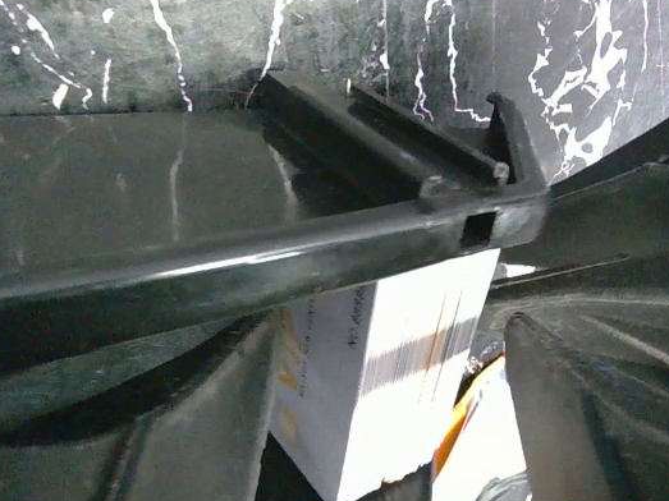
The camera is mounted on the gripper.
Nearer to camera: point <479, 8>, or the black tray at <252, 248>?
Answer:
the black tray at <252, 248>
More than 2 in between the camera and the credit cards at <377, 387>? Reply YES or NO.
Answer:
YES
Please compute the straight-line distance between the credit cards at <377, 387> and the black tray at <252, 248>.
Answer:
6.3 cm
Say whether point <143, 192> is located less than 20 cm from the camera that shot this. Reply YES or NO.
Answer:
YES
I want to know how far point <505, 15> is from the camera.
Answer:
16.5 cm
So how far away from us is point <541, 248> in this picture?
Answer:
16.8 cm
